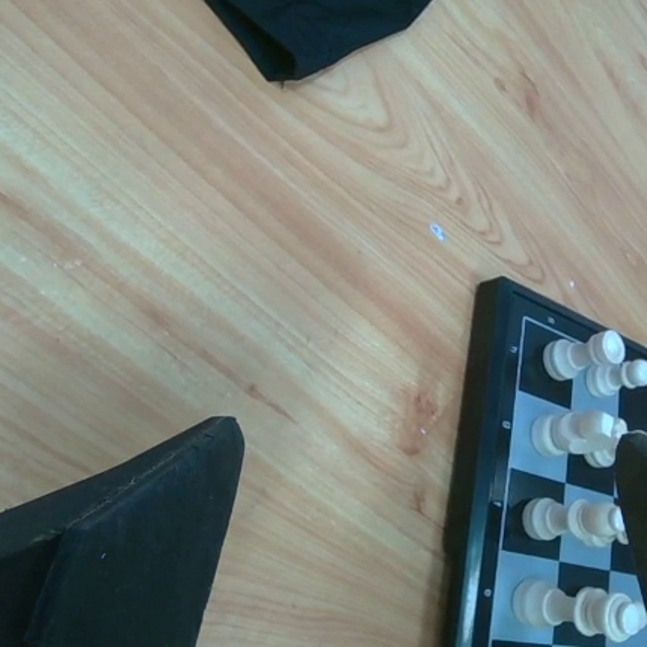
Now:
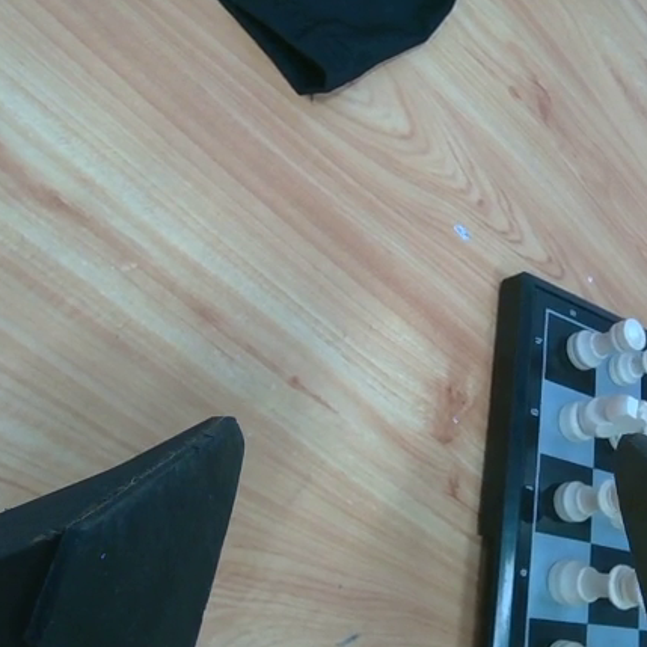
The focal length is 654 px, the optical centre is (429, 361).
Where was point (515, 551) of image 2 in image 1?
[479, 569]
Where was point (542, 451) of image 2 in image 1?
[512, 465]
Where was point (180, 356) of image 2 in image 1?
[126, 362]
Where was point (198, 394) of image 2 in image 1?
[146, 403]
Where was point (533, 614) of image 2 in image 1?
[495, 636]
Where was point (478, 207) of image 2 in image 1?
[457, 205]
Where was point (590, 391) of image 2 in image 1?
[565, 403]
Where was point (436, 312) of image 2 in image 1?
[408, 317]
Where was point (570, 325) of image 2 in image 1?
[548, 333]
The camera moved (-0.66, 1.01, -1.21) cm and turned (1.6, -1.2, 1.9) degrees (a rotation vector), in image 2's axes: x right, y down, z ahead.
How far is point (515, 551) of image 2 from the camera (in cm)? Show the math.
Same point in image 1: (479, 569)
Lens distortion: small
Without the rotation = (479, 569) rotated by (-1.6, 1.2, -1.9) degrees = (501, 588)
Shift in y = 588 - 551 = 37 px
Pixels from centre = 588 - 361 = 227 px
Depth = (focal length * move down - pixels from centre * move ahead) / shift = (654 * 1.01 - 227 * (-1.21)) / 37 = (660.54 - (-274.67)) / 37 = 935.21 / 37 = 25.3 cm
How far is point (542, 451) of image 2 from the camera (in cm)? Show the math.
Same point in image 1: (512, 465)
Lens distortion: small
Without the rotation = (512, 465) rotated by (-1.6, 1.2, -1.9) degrees = (530, 481)
Shift in y = 481 - 451 = 30 px
Pixels from centre = 481 - 361 = 120 px
Depth = (focal length * move down - pixels from centre * move ahead) / shift = (654 * 1.01 - 120 * (-1.21)) / 30 = (660.54 - (-145.2)) / 30 = 805.74 / 30 = 26.9 cm
